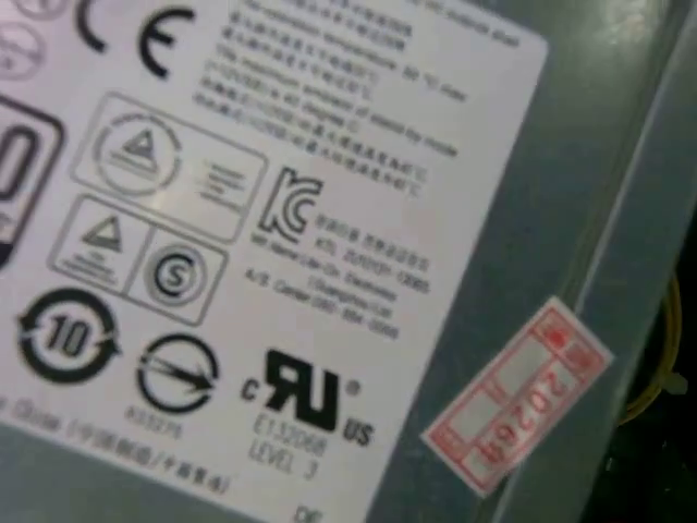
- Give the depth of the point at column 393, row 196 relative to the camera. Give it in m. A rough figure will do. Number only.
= 0.03
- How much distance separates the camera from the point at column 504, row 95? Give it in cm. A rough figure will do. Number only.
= 3
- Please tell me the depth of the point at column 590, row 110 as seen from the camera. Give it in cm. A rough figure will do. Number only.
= 4
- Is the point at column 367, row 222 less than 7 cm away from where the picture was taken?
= Yes.
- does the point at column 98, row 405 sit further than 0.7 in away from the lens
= Yes.
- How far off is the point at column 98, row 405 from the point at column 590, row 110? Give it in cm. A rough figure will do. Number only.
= 5
